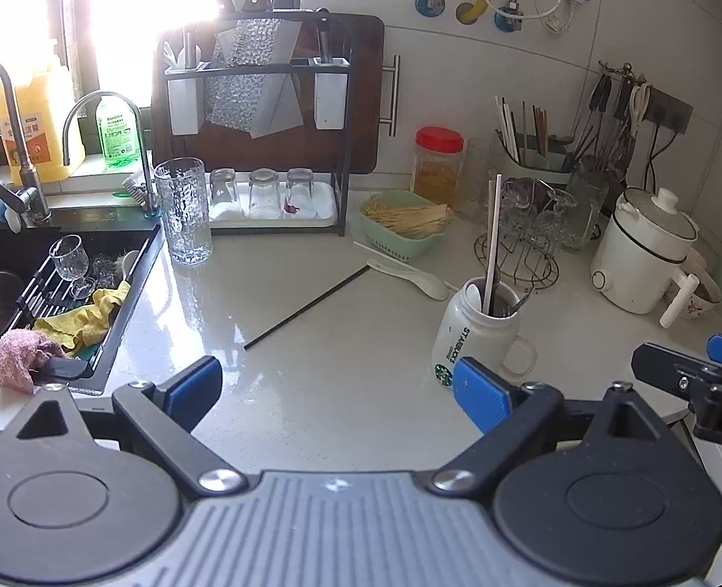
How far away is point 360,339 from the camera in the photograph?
0.521 metres

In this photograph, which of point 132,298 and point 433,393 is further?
point 132,298

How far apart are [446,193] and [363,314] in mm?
328

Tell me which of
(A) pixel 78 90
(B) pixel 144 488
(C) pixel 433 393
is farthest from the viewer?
(A) pixel 78 90

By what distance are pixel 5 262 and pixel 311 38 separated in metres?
0.842

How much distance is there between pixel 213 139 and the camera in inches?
24.42

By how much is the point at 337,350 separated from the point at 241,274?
0.202 meters

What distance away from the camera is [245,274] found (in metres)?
0.590

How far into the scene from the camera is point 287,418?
42.2 cm

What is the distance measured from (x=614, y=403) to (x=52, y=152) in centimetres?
96.9

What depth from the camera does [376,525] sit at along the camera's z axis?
51 mm

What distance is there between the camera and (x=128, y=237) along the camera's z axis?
65.7cm

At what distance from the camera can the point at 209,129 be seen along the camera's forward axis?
605 mm

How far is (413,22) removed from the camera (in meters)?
0.589

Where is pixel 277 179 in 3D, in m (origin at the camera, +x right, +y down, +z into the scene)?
(-0.144, -0.196, 0.661)

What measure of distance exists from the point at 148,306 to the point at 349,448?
34.7 cm

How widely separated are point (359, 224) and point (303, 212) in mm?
104

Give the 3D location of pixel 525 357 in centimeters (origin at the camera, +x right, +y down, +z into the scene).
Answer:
(23.1, 9.1, 52.2)

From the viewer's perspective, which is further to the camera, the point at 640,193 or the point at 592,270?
the point at 592,270

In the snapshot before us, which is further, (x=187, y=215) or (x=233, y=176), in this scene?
(x=233, y=176)

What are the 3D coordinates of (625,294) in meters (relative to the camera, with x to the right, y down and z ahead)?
(0.472, 0.008, 0.598)

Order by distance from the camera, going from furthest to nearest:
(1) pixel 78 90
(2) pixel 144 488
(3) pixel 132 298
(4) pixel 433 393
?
1. (1) pixel 78 90
2. (3) pixel 132 298
3. (4) pixel 433 393
4. (2) pixel 144 488

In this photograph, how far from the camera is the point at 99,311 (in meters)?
0.540
